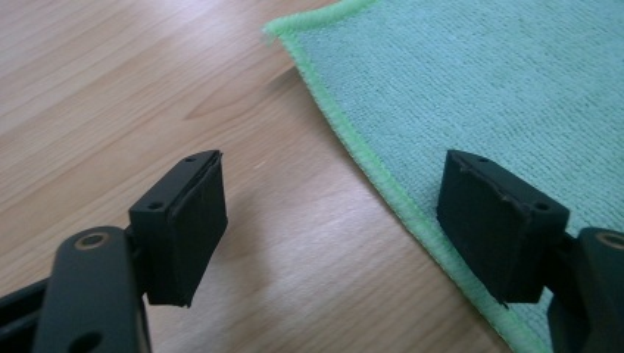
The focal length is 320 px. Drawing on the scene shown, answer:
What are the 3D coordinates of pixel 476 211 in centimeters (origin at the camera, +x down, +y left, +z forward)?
(0.9, -4.1, 7.9)

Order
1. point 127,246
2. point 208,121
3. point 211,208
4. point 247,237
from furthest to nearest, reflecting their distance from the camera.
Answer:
point 208,121 > point 247,237 > point 211,208 > point 127,246

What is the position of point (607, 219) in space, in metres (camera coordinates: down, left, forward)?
(0.012, -0.084, 0.090)

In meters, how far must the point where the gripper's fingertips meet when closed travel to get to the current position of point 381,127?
0.029

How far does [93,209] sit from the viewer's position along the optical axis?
4.61 inches

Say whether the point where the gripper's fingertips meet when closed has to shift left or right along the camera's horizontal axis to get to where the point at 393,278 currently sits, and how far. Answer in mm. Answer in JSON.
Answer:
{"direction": "right", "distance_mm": 21}

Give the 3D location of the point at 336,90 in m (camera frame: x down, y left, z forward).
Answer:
(-0.035, -0.010, 0.129)

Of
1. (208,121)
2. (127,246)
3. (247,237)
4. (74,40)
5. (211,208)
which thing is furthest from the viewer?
(74,40)

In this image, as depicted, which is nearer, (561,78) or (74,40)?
(561,78)

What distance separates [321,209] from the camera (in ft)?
0.361

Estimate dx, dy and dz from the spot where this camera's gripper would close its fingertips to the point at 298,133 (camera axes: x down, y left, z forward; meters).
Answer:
(-0.012, 0.010, 0.015)

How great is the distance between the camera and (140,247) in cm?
6.6

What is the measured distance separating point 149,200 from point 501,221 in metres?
0.078

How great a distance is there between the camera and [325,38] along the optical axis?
0.460ft

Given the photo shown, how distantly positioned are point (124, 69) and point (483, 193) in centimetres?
15.2

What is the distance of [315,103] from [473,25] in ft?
0.256

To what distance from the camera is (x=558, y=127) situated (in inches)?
4.52

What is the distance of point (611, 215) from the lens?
0.091 meters

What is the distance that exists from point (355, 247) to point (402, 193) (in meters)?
0.025

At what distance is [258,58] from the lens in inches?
5.49

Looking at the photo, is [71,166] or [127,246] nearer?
[127,246]

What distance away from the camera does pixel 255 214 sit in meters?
0.111

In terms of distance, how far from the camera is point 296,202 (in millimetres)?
112

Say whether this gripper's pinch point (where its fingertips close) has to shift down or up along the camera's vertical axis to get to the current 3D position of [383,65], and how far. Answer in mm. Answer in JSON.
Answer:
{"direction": "up", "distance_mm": 42}

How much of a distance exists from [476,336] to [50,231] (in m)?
0.147

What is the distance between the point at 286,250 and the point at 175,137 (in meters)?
0.064

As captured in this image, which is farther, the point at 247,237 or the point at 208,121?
the point at 208,121
